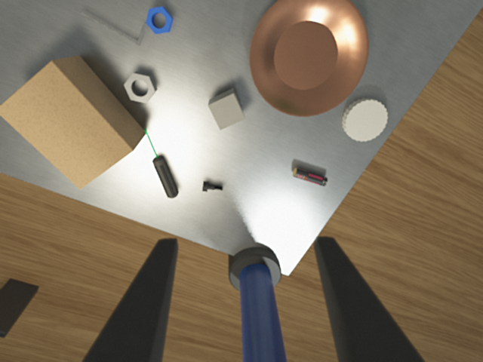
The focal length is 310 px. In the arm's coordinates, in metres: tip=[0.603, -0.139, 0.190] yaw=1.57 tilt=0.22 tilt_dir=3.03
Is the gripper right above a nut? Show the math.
Nut: at (133, 90)
Where the gripper would land: (232, 99)
Gap right in the image ≈ -0.121 m
Gap up in the image ≈ 0.007 m
Image right, in the arm's axes = (cos(yaw), sin(yaw)) = (cos(1.57), sin(1.57)) = (0.001, 1.000)
Image up, in the arm's axes = (-sin(yaw), cos(yaw)) = (-1.000, 0.001)
Move = gap right · image right + gap up · image up = -0.121 · (0.001, 1.000) + 0.007 · (-1.000, 0.001) = (-0.007, -0.121) m
Goal = tip + move = (0.603, -0.139) + (-0.007, -0.121) = (0.596, -0.260) m
Distance to move = √((-0.007)² + (-0.121)²) = 0.121 m
Lined up (within 0.02 m)? 0.121 ≥ 0.02, so no
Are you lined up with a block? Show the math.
Block: at (226, 109)
Where the gripper would land: (232, 99)
Gap right in the image ≈ -0.007 m
Gap up in the image ≈ -0.012 m
Image right, in the arm's axes = (cos(yaw), sin(yaw)) = (cos(1.57), sin(1.57)) = (0.001, 1.000)
Image up, in the arm's axes = (-sin(yaw), cos(yaw)) = (-1.000, 0.001)
Move = gap right · image right + gap up · image up = -0.007 · (0.001, 1.000) + (-0.012) · (-1.000, 0.001) = (0.012, -0.007) m
Goal = tip + move = (0.603, -0.139) + (0.012, -0.007) = (0.615, -0.146) m
Distance to move = √(0.012² + (-0.007)²) = 0.014 m
Lined up (within 0.02 m)? 0.014 < 0.02, so yes
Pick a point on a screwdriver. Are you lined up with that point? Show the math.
Screwdriver: at (164, 173)
Where the gripper would land: (232, 99)
Gap right in the image ≈ -0.094 m
Gap up in the image ≈ -0.102 m
Image right, in the arm's axes = (cos(yaw), sin(yaw)) = (cos(1.57), sin(1.57)) = (0.001, 1.000)
Image up, in the arm's axes = (-sin(yaw), cos(yaw)) = (-1.000, 0.001)
Move = gap right · image right + gap up · image up = -0.094 · (0.001, 1.000) + (-0.102) · (-1.000, 0.001) = (0.102, -0.094) m
Goal = tip + move = (0.603, -0.139) + (0.102, -0.094) = (0.705, -0.233) m
Distance to move = √(0.102² + (-0.094)²) = 0.139 m
Lined up (within 0.02 m)? 0.139 ≥ 0.02, so no
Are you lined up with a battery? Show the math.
Battery: at (309, 176)
Where the gripper would land: (232, 99)
Gap right in the image ≈ 0.111 m
Gap up in the image ≈ -0.114 m
Image right, in the arm's axes = (cos(yaw), sin(yaw)) = (cos(1.57), sin(1.57)) = (0.001, 1.000)
Image up, in the arm's axes = (-sin(yaw), cos(yaw)) = (-1.000, 0.001)
Move = gap right · image right + gap up · image up = 0.111 · (0.001, 1.000) + (-0.114) · (-1.000, 0.001) = (0.114, 0.111) m
Goal = tip + move = (0.603, -0.139) + (0.114, 0.111) = (0.717, -0.028) m
Distance to move = √(0.114² + 0.111²) = 0.159 m
Lined up (within 0.02 m)? 0.159 ≥ 0.02, so no
